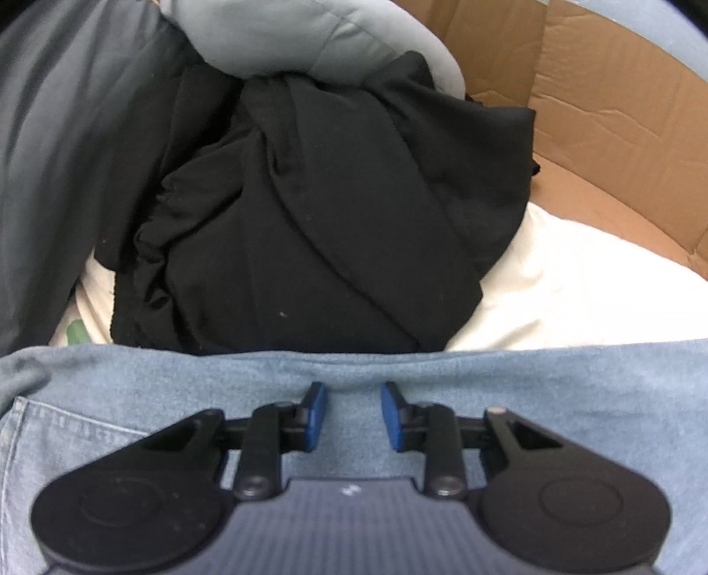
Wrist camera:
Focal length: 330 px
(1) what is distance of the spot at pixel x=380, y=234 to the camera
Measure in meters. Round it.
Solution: 0.16 meters
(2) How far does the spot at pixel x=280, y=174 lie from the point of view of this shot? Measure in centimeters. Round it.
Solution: 16 centimeters
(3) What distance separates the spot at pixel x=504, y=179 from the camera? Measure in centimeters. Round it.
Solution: 16 centimeters
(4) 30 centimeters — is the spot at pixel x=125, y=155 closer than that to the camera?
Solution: Yep
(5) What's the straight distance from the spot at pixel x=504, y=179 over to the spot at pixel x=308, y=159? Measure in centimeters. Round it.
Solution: 11 centimeters
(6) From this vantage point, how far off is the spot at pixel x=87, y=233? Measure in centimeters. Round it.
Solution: 19 centimeters
